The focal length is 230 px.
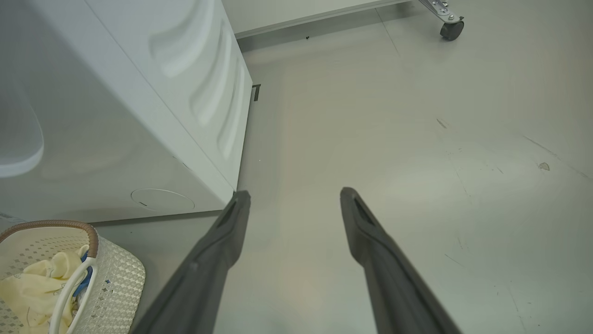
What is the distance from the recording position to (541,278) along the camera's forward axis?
0.972 feet

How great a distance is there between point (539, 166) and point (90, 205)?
83.5cm

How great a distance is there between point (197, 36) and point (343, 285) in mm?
479

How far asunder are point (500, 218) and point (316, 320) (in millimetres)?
339

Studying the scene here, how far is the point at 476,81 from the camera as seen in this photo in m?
0.51

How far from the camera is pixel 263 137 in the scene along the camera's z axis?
0.57 metres

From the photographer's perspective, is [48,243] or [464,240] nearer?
[464,240]

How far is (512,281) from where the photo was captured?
306mm

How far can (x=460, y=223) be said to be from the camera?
14.48 inches

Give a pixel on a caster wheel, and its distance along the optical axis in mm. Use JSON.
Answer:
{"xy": [452, 28], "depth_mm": 575}

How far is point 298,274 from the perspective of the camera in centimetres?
36.7

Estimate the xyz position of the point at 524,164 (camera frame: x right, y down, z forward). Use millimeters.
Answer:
(416, 5, 390)

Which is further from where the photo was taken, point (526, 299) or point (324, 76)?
point (324, 76)

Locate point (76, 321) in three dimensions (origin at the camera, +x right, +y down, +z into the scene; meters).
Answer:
(-0.286, 0.208, 0.269)

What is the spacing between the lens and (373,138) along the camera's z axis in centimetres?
49.1

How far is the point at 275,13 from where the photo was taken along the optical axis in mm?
668

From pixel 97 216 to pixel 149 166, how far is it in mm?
287

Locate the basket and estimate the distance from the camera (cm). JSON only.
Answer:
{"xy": [115, 273], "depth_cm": 34.4}

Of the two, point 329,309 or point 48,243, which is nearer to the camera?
point 329,309
